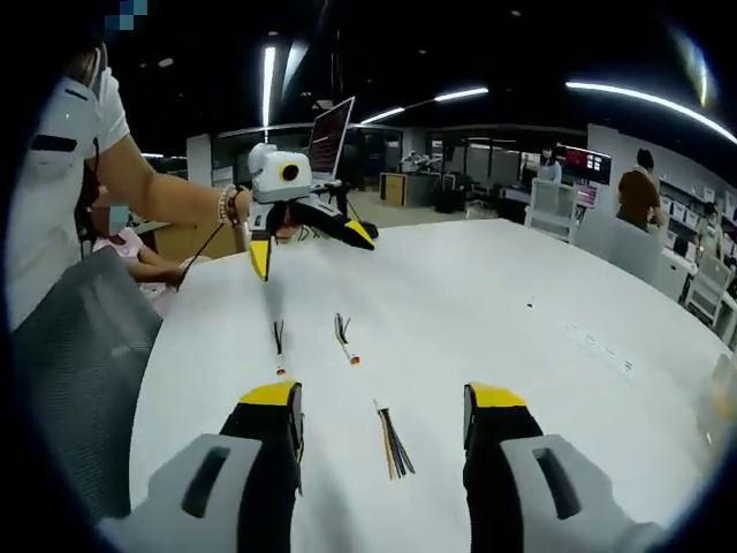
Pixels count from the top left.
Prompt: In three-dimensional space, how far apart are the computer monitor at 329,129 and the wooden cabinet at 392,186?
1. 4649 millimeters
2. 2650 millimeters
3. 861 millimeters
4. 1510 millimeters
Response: 1

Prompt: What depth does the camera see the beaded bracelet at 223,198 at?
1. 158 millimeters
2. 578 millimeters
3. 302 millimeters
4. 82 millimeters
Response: 3

